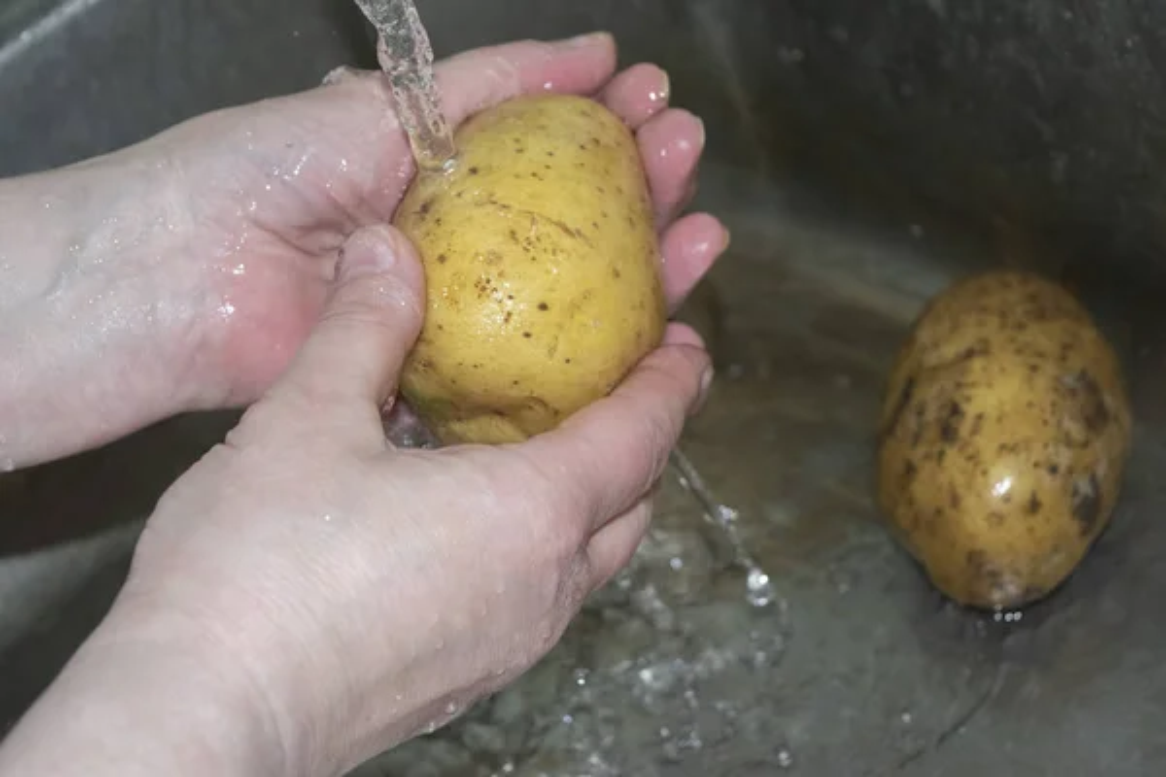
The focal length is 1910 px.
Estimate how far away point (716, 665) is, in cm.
67.3
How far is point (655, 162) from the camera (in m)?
0.583
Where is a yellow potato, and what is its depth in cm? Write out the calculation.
Position in the image: (531, 270)
Edges: (492, 441), (570, 100)
Apparent size = √((570 - 492)² + (441 - 100)²) = 350 px
Physical size ≈ 9.6 cm
Depth = focal length × physical size / apparent size = 1910 × 9.6 / 350 = 52.4 cm
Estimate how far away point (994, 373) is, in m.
0.611
